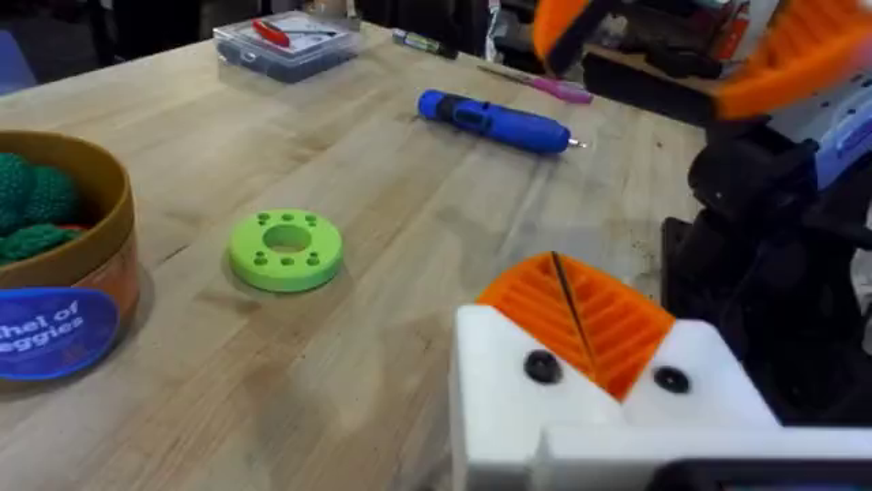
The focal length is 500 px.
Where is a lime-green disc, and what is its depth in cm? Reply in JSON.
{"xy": [286, 240], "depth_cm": 41.3}
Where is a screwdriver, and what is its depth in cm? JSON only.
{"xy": [532, 131], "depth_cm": 63.6}
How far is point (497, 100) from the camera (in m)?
0.80
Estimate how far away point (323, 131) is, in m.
0.60
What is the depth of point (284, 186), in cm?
49.0
